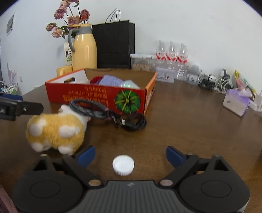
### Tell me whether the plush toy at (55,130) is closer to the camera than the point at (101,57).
yes

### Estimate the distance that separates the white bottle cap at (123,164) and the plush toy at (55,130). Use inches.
about 4.2 inches

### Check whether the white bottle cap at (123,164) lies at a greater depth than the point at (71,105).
no

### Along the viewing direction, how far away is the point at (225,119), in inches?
about 11.5 inches

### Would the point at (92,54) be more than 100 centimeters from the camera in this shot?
no

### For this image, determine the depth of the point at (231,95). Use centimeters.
about 33.6 centimeters

